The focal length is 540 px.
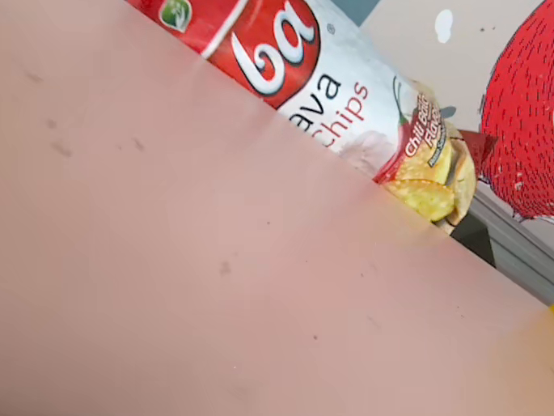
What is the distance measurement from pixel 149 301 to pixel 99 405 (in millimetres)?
31

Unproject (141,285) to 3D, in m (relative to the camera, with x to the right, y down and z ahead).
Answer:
(-0.032, 0.017, 0.125)

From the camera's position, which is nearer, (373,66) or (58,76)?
(58,76)

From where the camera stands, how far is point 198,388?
0.117m

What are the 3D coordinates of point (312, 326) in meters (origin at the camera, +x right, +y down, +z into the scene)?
(0.011, 0.035, 0.168)

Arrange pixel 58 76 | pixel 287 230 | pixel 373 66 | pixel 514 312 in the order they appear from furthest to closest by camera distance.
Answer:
pixel 514 312 > pixel 373 66 > pixel 287 230 > pixel 58 76

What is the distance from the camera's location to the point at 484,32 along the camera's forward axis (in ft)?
1.423

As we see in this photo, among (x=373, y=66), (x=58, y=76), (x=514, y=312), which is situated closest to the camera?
(x=58, y=76)

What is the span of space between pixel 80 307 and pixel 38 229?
0.019 m

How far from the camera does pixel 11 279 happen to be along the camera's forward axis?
100 millimetres

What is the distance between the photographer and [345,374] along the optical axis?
0.165 metres

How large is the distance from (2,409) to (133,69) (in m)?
0.138

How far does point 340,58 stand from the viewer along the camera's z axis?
295mm

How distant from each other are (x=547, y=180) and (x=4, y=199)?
0.540m

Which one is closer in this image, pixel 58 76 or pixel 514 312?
pixel 58 76

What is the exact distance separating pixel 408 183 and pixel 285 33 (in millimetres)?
118

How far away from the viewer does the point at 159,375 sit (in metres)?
0.111

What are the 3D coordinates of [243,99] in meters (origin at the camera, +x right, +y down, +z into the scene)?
(-0.017, -0.048, 0.265)

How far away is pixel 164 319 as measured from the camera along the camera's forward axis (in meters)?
0.123

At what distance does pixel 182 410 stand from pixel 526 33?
16.86 inches

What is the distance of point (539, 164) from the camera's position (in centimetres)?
53.4

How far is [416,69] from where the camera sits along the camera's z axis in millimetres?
439
